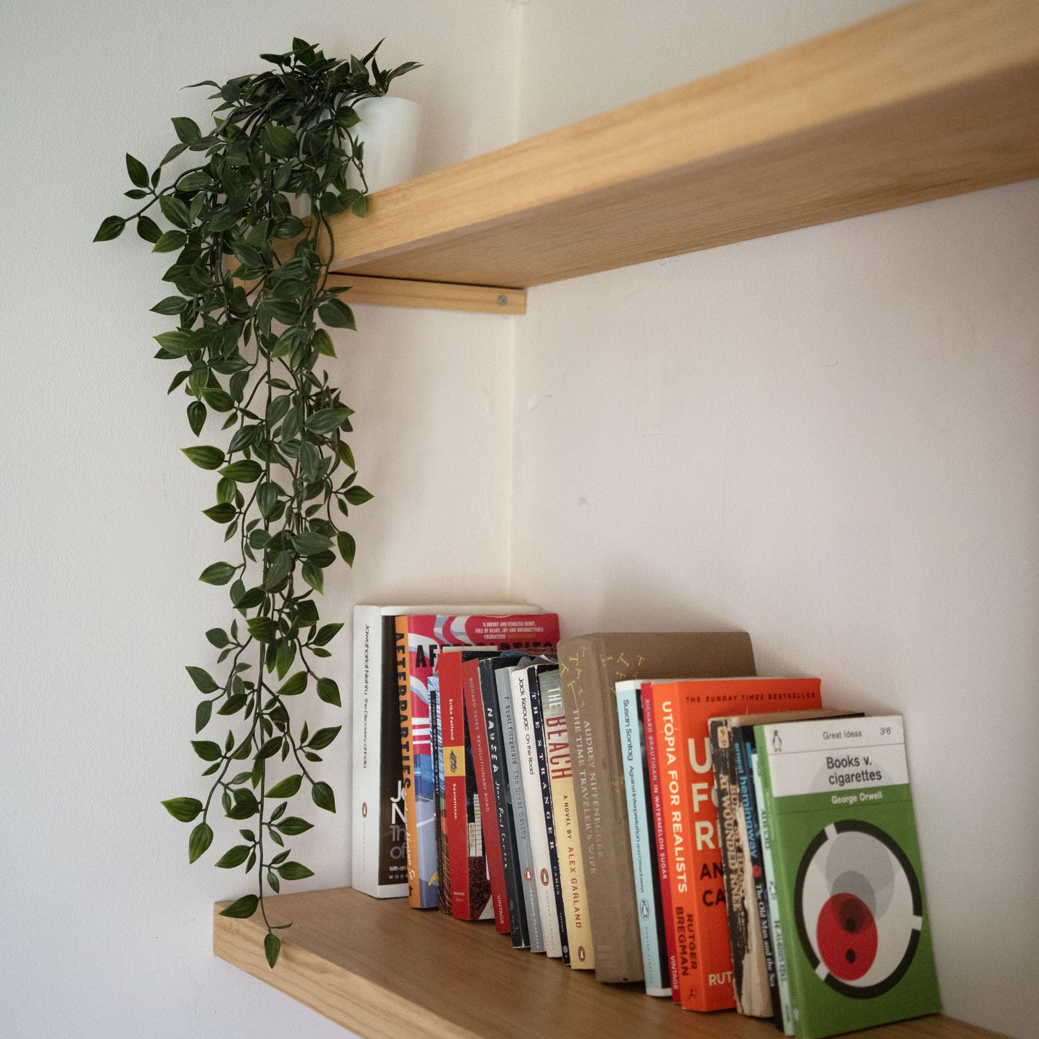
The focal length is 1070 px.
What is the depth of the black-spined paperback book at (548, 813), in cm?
93.4
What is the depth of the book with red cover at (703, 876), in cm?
81.8
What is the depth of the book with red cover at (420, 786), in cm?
109.1
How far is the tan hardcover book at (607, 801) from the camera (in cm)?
86.5
